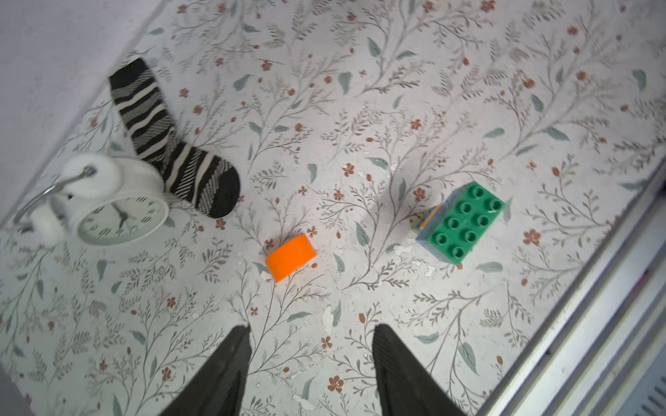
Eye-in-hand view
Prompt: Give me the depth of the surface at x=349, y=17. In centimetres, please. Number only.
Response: 33.9

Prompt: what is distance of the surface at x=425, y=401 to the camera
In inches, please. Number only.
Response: 2.3

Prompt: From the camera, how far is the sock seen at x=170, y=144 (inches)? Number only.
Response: 13.9

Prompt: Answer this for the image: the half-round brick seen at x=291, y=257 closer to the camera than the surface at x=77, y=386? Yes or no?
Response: Yes

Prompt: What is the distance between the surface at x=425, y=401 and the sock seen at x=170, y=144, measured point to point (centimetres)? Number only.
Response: 40.9

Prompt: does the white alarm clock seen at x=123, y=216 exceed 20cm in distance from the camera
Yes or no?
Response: Yes

